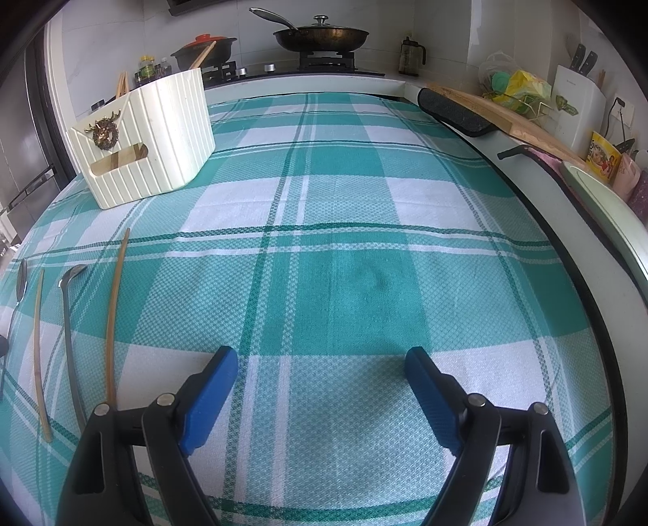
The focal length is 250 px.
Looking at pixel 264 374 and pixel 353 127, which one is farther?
pixel 353 127

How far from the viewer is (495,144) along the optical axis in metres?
0.22

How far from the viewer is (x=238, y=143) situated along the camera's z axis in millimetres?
298

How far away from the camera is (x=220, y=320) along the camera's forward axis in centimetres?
13.2

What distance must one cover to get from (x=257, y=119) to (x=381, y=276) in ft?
1.28

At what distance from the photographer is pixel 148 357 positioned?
11.5 centimetres

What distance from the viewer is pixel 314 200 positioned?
19.8 cm

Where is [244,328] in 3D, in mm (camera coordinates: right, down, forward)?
(-40, 26, 129)

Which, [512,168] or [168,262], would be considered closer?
[168,262]

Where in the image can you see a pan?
(319, 36)

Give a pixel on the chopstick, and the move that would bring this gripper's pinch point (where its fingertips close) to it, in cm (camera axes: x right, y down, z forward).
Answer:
[113,313], offset (-14.7, -1.3, 0.1)

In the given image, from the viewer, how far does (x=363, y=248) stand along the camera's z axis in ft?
0.53

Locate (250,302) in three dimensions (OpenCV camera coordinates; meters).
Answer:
(-0.040, 0.013, 0.139)

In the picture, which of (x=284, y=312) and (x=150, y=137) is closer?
(x=284, y=312)

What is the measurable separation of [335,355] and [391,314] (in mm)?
39

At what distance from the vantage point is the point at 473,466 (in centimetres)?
3.9

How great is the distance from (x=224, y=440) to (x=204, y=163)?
28.7 cm

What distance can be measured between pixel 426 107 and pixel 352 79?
0.719ft

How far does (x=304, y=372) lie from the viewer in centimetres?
11.3

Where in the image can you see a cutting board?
[506, 113]
